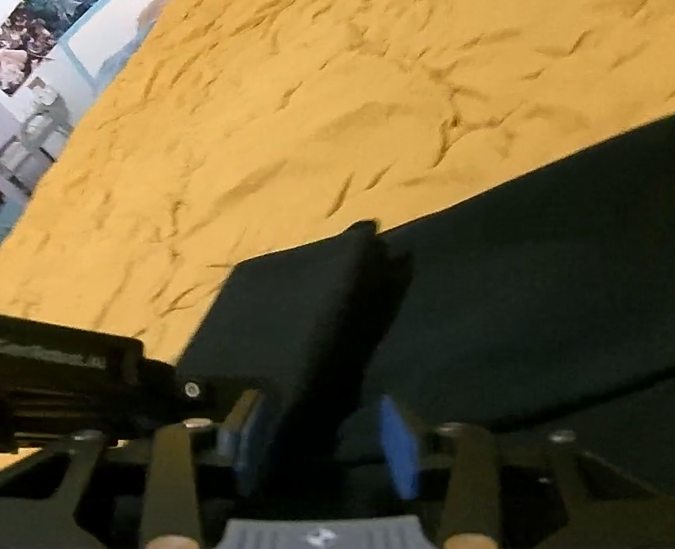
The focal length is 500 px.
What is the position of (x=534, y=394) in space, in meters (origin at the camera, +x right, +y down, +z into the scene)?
(0.067, 0.040, 0.158)

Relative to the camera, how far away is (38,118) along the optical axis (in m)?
1.817

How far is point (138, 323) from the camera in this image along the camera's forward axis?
0.488 meters

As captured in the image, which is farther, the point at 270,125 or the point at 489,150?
the point at 270,125

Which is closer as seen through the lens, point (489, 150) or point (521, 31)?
point (489, 150)

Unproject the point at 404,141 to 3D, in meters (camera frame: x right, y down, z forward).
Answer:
(0.056, -0.112, 0.411)

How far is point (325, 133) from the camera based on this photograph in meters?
0.489

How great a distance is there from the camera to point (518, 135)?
32.6 centimetres

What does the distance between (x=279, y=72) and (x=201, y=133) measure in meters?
0.168

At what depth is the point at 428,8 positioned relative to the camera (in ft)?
2.049

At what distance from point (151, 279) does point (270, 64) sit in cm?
51.3

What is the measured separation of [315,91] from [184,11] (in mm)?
1125

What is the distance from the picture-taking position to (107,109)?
52.40 inches

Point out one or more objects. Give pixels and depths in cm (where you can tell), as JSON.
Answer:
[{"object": "yellow sheet", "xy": [397, 29], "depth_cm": 62.1}, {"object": "pants", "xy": [565, 268]}]

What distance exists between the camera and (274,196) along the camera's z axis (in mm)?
482

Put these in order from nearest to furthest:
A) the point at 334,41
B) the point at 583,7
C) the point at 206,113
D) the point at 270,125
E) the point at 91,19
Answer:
1. the point at 583,7
2. the point at 270,125
3. the point at 334,41
4. the point at 206,113
5. the point at 91,19

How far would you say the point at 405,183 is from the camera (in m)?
0.371

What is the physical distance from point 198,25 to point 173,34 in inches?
3.77
